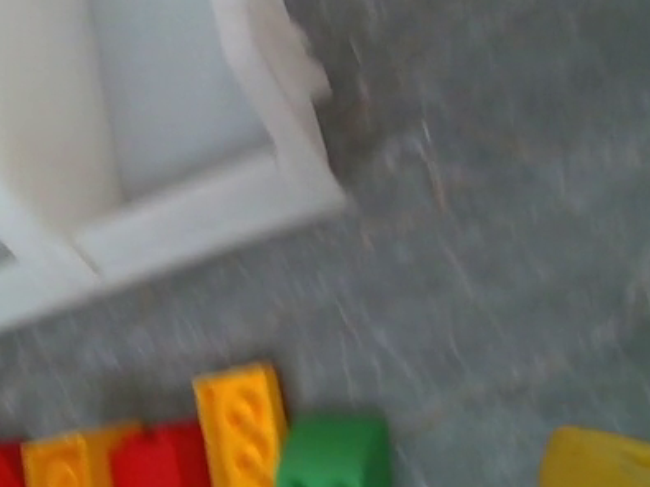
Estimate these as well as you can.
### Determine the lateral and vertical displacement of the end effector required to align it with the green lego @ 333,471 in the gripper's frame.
Right 2.9 cm, then down 9.5 cm

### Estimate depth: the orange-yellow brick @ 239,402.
24.2 cm

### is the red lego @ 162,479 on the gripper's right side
No

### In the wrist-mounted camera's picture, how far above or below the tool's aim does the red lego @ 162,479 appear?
Down 11.7 cm

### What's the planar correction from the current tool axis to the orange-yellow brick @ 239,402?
Left 0.2 cm, then down 9.7 cm

